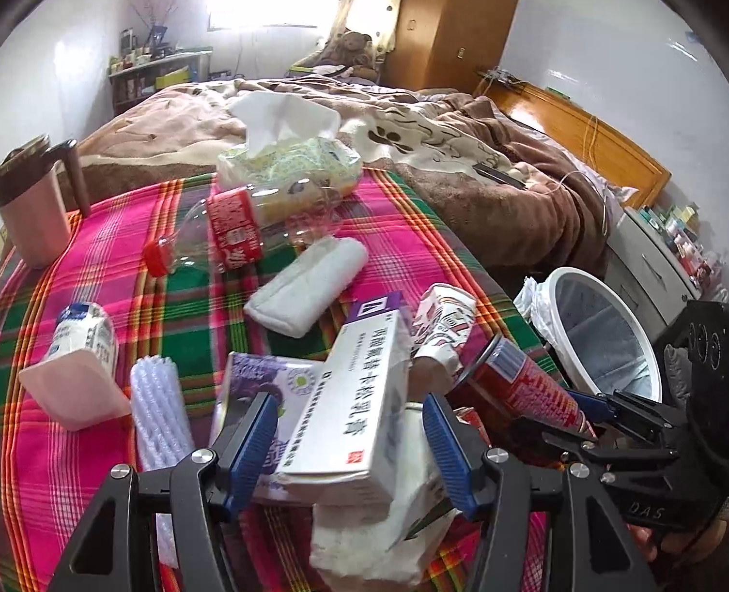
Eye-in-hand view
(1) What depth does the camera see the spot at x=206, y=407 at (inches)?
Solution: Around 5.8 inches
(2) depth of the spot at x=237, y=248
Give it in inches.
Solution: Around 7.6 inches
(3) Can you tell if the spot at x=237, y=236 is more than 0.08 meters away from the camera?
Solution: Yes
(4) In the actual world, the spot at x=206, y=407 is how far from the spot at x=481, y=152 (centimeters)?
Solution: Around 95.1 centimeters
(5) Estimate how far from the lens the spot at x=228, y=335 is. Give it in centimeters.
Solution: Around 18.4 centimeters
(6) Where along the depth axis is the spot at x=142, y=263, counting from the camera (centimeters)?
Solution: Around 20.8 centimeters
